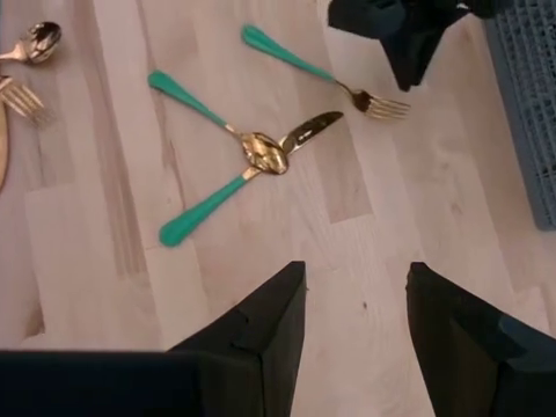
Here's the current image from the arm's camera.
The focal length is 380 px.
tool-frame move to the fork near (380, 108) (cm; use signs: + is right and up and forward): (+5, +2, +35)
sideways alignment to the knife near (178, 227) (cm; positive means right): -15
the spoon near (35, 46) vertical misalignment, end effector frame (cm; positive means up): +8
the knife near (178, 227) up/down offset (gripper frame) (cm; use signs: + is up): -9
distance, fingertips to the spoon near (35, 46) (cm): 42
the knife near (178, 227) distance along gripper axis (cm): 24
